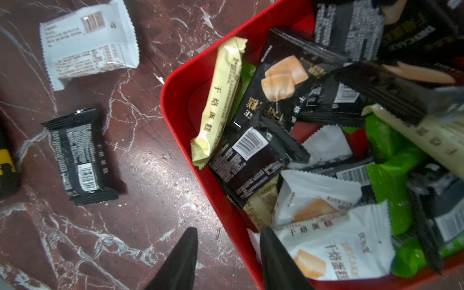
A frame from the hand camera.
I need to move sideways to line up with the orange-printed packet at 334,250, and the move is 68 millimetres to the right.
The range from the camera to the cream packet at 218,100 is 103 millimetres.
The sideways and vertical offset from the gripper's axis to the cream packet at 218,100 is 7 millimetres to the left and 64 millimetres up.
The image puts the orange-printed packet at 334,250 at a depth of 105 millimetres.
